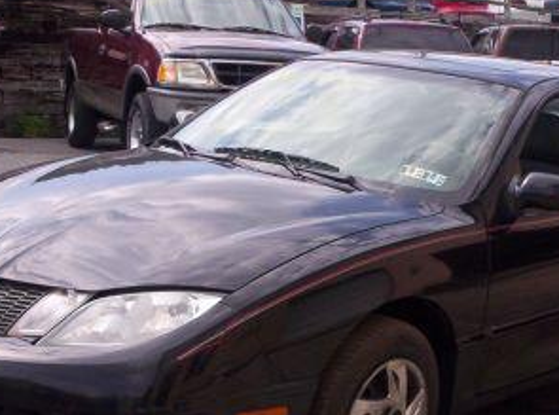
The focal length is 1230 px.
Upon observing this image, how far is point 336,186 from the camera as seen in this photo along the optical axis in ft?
14.4

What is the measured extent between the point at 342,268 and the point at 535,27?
14.3 m

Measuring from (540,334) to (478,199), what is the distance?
24.7 inches

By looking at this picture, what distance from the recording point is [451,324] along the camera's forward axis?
13.7 ft

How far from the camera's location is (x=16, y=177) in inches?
182

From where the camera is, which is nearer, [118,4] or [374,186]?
[374,186]

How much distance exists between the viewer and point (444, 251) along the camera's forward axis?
4.14m

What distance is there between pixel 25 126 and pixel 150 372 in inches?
504

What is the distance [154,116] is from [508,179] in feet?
21.3

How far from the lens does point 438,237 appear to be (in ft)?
13.6

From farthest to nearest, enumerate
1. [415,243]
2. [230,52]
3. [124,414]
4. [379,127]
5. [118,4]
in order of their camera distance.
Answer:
[118,4] → [230,52] → [379,127] → [415,243] → [124,414]

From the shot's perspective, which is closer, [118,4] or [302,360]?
[302,360]

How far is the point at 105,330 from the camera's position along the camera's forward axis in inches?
137

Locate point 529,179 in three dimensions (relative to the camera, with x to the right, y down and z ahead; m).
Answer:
(0.90, -0.10, 4.43)

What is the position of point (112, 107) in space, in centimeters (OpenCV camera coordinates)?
(-164, -99, 1209)

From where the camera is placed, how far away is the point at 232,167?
15.1ft

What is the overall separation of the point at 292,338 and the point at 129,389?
1.69 feet

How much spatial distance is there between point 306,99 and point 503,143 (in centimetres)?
94

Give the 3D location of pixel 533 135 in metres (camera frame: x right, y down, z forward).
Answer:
(1.01, -0.29, 4.86)

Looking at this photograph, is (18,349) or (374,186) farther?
(374,186)

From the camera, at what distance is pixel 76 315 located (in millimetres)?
3522

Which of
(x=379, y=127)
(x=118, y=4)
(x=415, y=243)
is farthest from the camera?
(x=118, y=4)

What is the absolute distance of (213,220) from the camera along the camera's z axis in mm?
3933
